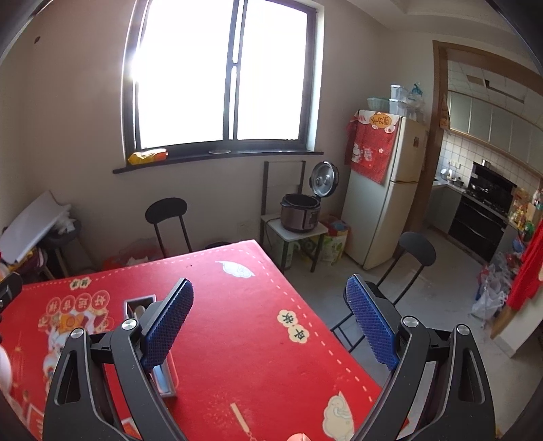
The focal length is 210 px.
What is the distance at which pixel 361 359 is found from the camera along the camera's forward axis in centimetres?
103.1

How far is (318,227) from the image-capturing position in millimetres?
1551

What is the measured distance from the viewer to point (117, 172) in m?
0.995

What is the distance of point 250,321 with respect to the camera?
49.5 centimetres

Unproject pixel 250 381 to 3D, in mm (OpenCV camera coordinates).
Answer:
(-36, 326, 350)

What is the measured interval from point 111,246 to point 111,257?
0.286 ft

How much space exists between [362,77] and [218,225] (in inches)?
72.40

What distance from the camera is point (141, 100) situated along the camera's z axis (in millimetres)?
970

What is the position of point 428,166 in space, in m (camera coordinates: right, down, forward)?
(1.456, -0.538, 1.430)

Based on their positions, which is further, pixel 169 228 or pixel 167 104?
pixel 169 228

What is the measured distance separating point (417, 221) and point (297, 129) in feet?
4.909

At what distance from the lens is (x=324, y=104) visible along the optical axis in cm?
146.2

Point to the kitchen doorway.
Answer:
(491, 152)

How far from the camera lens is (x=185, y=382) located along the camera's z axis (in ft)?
1.069

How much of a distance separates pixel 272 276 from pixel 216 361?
0.326 m

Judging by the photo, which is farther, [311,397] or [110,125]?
[110,125]

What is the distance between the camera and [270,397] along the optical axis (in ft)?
1.045

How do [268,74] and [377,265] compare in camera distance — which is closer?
[268,74]
